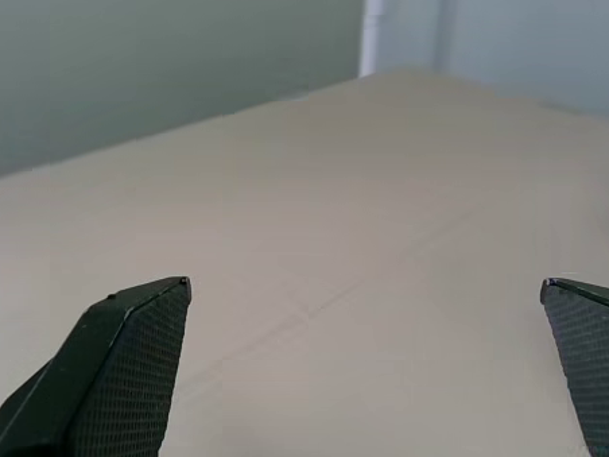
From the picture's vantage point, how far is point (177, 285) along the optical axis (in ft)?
0.323

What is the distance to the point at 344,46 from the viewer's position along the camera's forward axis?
1051mm

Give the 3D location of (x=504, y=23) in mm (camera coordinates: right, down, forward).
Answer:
(359, -368, 961)

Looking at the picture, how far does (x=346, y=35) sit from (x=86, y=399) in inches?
41.91

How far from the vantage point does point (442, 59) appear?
1.054 m

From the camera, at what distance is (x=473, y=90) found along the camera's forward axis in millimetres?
956

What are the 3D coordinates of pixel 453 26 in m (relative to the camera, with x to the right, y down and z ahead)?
(0.283, -0.384, 1.019)

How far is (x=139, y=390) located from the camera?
75 millimetres

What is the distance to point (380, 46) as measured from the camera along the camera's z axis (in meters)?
1.140

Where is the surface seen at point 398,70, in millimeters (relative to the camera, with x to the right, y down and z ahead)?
(183, -307, 1048)

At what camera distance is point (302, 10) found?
0.961m

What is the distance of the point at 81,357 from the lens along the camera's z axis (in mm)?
66

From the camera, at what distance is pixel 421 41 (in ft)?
3.515
